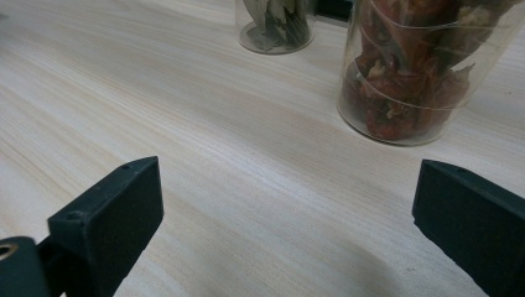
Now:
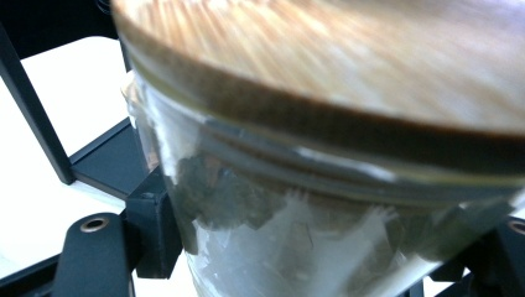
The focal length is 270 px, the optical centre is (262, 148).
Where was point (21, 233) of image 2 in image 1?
out of view
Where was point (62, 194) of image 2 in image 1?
out of view
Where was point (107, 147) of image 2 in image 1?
out of view
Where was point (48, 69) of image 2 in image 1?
out of view
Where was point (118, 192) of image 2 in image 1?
out of view
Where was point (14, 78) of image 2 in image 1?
out of view
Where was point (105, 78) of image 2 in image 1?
out of view
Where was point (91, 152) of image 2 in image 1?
out of view
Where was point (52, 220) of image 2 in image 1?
out of view
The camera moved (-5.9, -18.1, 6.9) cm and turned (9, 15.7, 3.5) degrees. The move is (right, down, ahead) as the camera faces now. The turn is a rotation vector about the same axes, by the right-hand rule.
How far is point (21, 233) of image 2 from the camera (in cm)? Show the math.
Same point in image 1: out of view, so can't triangulate
Depth by eye ≈ 20.2 cm
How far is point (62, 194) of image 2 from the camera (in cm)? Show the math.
Same point in image 1: out of view, so can't triangulate
Depth by eye ≈ 23.1 cm
